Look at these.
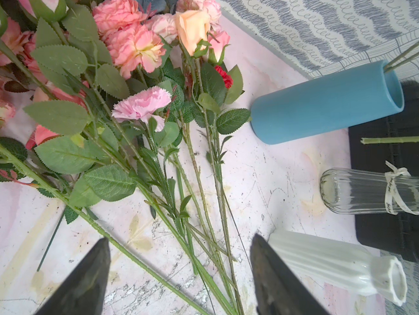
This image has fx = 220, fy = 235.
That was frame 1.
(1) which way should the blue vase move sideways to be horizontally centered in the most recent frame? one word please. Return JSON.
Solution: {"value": "left"}
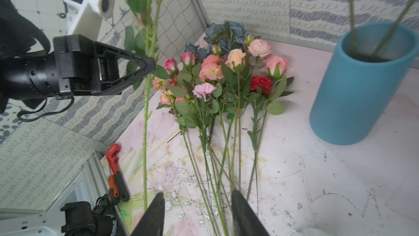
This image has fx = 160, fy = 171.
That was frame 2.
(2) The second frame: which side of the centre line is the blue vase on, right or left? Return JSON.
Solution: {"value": "right"}
